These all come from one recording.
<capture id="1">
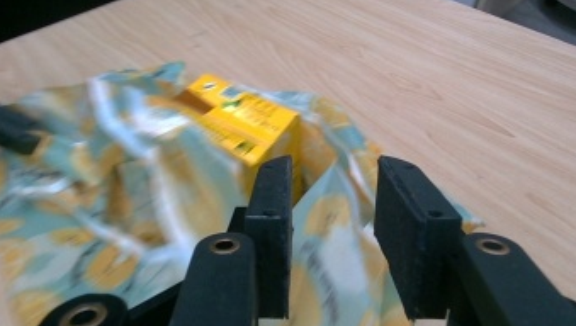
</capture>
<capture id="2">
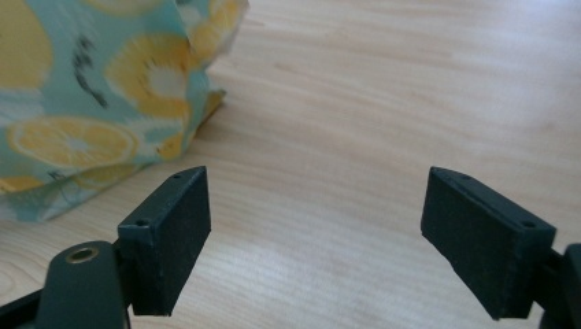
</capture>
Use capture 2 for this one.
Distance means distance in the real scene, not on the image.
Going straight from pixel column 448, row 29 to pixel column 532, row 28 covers 7 cm.
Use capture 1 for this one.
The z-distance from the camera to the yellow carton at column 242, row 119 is 18 cm.
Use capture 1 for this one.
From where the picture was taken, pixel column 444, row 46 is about 41 cm away.
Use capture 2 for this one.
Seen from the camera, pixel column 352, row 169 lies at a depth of 20 cm.
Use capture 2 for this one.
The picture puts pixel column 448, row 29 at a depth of 27 cm.
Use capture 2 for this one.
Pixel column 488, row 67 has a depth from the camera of 24 cm.
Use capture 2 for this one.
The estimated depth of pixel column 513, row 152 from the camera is 20 cm.
